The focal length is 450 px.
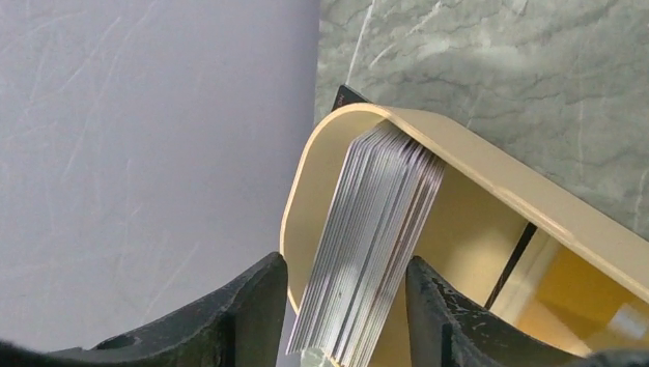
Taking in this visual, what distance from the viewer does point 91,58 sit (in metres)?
0.207

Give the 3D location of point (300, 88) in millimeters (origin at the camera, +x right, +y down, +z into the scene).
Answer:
(-14, -55, 269)

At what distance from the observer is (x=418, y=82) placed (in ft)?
0.631

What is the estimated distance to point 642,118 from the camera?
4.95 inches

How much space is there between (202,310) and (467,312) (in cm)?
5.6

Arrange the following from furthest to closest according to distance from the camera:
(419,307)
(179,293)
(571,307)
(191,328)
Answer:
(179,293), (571,307), (419,307), (191,328)

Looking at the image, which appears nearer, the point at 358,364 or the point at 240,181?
the point at 358,364

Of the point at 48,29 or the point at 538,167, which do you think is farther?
the point at 48,29

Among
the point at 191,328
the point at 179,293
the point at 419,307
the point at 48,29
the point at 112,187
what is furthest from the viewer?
the point at 179,293

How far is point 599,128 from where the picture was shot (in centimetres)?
13.5

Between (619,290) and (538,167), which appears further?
(538,167)

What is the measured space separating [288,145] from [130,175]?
3.54 inches

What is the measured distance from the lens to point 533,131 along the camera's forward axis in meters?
0.152

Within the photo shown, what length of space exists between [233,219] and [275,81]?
0.269 feet

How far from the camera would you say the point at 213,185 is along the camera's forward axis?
0.249m

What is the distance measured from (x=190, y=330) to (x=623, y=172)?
0.130 meters

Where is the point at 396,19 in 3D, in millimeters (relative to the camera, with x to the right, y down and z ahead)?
(32, -73, 201)

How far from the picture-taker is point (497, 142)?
0.538 ft

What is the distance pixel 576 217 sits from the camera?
4.75 inches

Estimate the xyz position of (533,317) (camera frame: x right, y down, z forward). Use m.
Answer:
(0.076, 0.049, 0.154)

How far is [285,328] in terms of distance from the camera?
280mm

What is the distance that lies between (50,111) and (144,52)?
4.8 centimetres

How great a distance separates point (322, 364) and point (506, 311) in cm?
13.1
